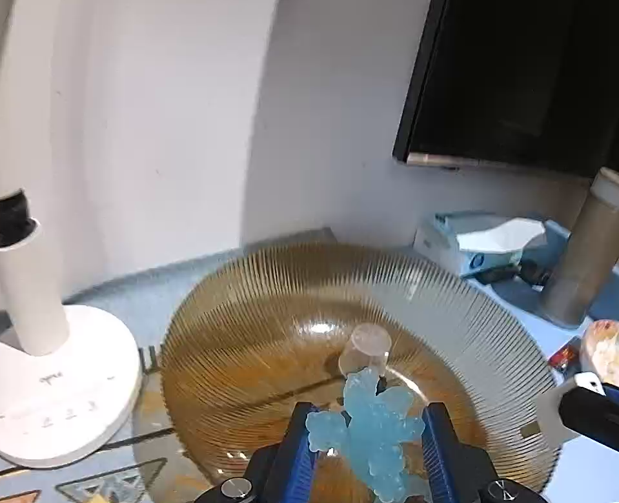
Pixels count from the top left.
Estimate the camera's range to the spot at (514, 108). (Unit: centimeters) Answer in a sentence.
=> Looking through the camera, the spot at (514, 108) is about 33 centimeters away.
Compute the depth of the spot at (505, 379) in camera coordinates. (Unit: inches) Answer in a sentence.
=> Measured from the camera, the spot at (505, 379) is 11 inches away.
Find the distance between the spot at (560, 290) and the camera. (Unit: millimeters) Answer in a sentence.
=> From where the picture was taken, the spot at (560, 290) is about 413 millimeters away.
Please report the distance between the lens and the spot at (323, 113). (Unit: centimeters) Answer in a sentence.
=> The depth of the spot at (323, 113) is 37 centimeters.
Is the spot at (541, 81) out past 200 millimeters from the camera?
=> Yep.
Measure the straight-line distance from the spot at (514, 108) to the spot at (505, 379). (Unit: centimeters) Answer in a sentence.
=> The 3D distance between the spot at (514, 108) and the spot at (505, 379) comes to 25 centimeters.
